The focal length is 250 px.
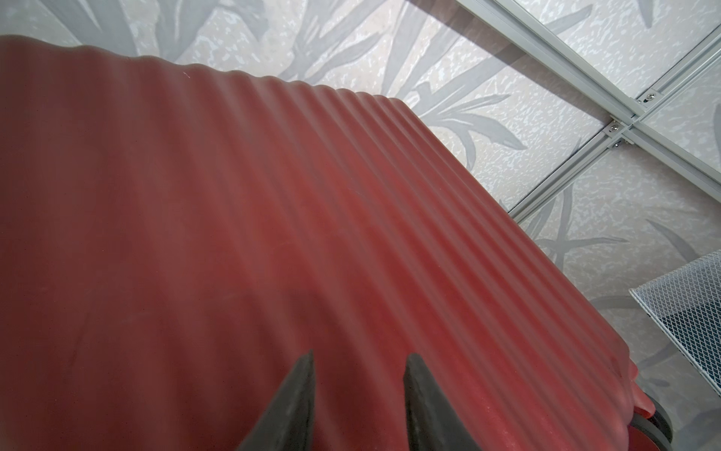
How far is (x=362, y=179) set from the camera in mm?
186

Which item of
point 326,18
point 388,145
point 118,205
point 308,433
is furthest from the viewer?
point 326,18

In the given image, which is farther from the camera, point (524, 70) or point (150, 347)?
point (524, 70)

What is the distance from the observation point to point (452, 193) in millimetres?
231

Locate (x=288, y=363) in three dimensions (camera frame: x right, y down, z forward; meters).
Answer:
(-0.030, 0.055, 0.106)

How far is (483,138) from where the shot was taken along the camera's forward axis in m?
0.501

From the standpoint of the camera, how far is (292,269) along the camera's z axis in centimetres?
12.9

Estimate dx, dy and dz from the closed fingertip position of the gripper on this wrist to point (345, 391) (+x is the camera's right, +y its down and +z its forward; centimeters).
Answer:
(-0.6, 1.6, 1.2)

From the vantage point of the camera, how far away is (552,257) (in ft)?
2.086

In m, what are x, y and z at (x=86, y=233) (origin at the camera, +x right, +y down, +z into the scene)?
(-0.110, 0.003, 0.102)

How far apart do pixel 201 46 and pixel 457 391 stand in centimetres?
39.7

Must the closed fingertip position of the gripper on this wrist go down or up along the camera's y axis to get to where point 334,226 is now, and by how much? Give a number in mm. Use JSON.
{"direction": "up", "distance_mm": 49}

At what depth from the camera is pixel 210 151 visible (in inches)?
5.70

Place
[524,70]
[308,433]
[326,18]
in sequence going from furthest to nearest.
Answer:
[524,70]
[326,18]
[308,433]

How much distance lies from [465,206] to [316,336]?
17.4 centimetres

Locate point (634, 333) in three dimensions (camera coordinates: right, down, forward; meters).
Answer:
(0.545, 0.203, 0.498)

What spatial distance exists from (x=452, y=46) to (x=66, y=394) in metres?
0.461

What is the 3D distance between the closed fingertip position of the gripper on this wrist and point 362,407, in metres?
0.024

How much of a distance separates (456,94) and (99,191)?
0.452 m

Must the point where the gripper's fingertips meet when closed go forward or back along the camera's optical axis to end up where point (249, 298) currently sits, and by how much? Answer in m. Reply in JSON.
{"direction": "forward", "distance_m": 0.019}

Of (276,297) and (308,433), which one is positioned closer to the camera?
(308,433)

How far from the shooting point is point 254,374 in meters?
0.100

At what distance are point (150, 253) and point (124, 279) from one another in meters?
0.012

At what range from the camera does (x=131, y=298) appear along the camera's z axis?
9.8 centimetres

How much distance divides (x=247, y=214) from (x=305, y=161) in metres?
0.055

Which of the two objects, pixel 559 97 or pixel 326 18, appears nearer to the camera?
pixel 326 18

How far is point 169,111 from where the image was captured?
0.149m
